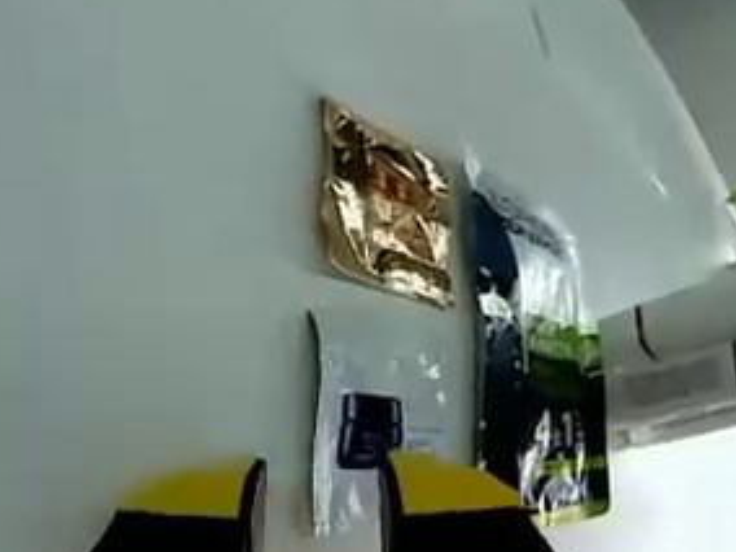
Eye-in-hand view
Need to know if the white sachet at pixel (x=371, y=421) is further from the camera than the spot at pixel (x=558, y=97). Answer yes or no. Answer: No
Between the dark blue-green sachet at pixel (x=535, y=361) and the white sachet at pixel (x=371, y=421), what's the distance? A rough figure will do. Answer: Looks like 97 mm.
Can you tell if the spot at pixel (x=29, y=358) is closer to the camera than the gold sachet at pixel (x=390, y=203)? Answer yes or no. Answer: Yes
